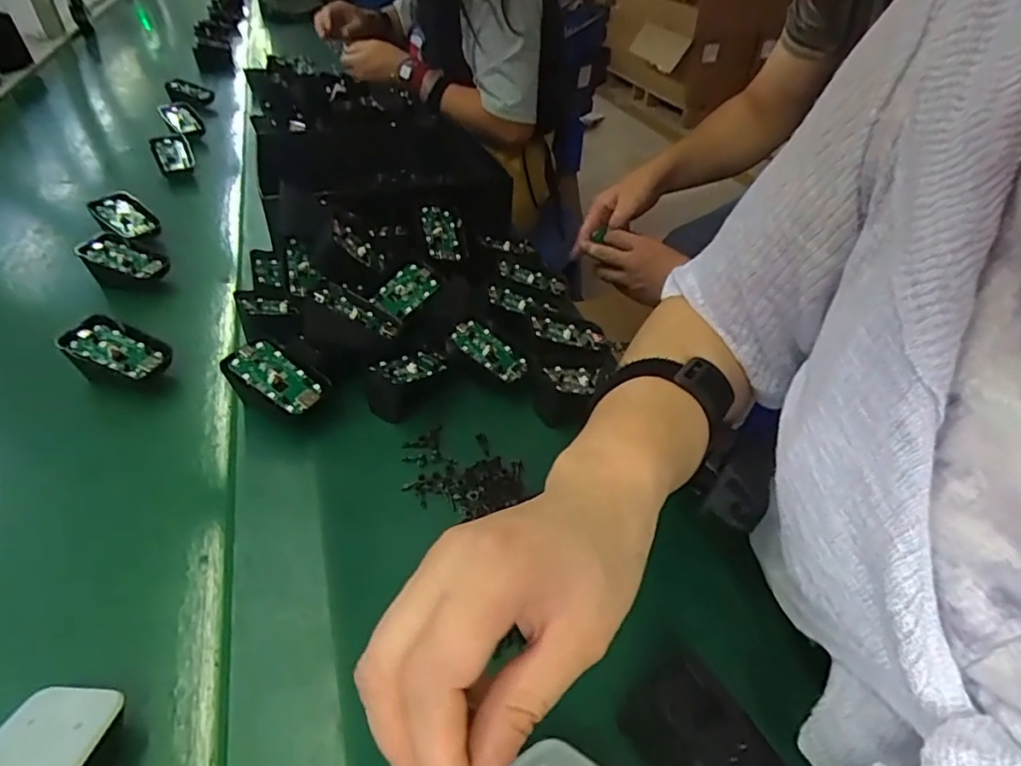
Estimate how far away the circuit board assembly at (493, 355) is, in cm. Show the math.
Edge pixels: (455, 326), (524, 375)
Actual span ≈ 6.6 cm
Span in pixels = sqrt((524 - 455)^2 + (375 - 326)^2) = 85 px
Focal length ≈ 580 px
Depth = focal length * actual span / span in pixels = 580 * 6.6 / 85 = 45.0 cm
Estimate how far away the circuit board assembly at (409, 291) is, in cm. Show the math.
Edge pixels: (383, 311), (429, 268)
Actual span ≈ 5.2 cm
Span in pixels = sqrt((429 - 383)^2 + (311 - 268)^2) = 63 px
Depth = focal length * actual span / span in pixels = 580 * 5.2 / 63 = 47.9 cm
